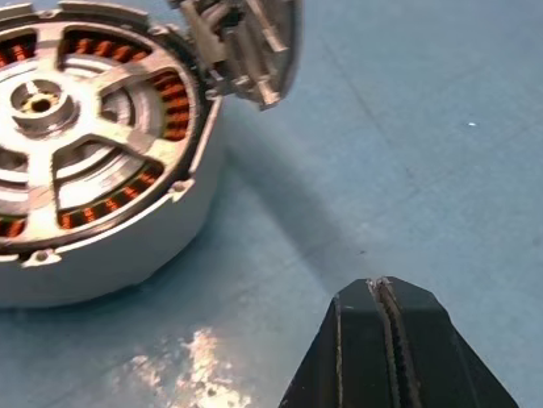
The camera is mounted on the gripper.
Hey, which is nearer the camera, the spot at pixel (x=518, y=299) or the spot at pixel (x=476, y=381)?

The spot at pixel (x=476, y=381).

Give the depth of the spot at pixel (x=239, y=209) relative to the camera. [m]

Roughly 0.166 meters from the viewpoint.

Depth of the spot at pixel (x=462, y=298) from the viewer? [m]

0.150 meters from the camera.

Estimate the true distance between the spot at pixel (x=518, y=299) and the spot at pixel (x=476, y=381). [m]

~0.096 meters

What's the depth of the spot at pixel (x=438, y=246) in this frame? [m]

Around 0.158 meters.

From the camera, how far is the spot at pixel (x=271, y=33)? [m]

Around 0.112 meters.

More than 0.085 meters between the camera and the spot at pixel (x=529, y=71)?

yes

